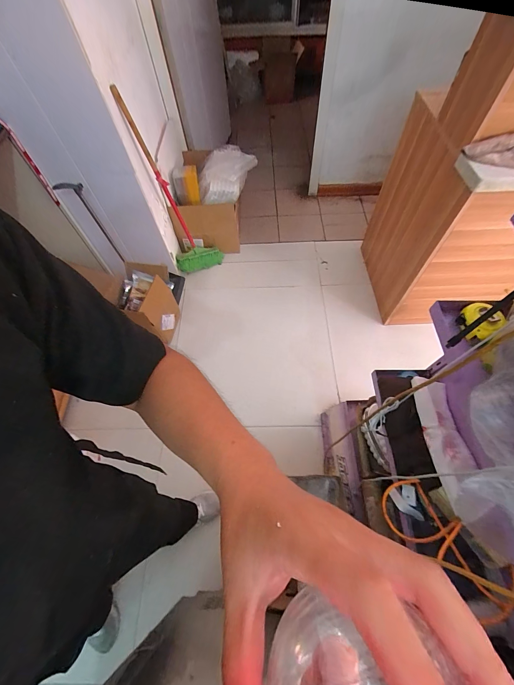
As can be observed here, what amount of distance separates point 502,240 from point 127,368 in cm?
122.3

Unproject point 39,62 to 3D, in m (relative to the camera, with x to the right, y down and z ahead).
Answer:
(-0.595, -0.764, 0.766)

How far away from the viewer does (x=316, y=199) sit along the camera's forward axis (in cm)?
170.8

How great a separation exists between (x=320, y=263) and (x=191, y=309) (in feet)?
2.582

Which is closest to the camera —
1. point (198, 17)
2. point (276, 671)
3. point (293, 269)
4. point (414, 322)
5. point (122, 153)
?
point (276, 671)

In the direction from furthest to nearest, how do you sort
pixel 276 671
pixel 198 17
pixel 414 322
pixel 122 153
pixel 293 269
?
pixel 293 269 → pixel 414 322 → pixel 198 17 → pixel 122 153 → pixel 276 671

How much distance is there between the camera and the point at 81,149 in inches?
37.15

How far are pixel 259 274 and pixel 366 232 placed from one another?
710 mm

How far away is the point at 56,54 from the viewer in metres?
0.746

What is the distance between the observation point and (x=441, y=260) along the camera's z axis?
105.2cm

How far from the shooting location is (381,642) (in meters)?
0.091

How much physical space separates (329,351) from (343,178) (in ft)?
4.024

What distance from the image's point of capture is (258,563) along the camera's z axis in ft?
0.465

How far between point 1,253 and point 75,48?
88.8cm

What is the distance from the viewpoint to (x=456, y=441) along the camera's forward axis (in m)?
0.622

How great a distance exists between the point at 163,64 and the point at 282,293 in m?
1.077

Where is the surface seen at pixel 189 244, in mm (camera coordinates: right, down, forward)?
(-362, -527, 1504)

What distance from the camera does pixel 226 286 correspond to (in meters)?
1.609

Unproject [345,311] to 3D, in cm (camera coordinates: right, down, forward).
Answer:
(48.6, -17.4, 154.6)

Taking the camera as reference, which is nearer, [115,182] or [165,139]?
[115,182]

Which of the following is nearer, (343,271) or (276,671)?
(276,671)

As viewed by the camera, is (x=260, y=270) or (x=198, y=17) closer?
(x=198, y=17)

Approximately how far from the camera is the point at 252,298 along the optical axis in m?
1.598
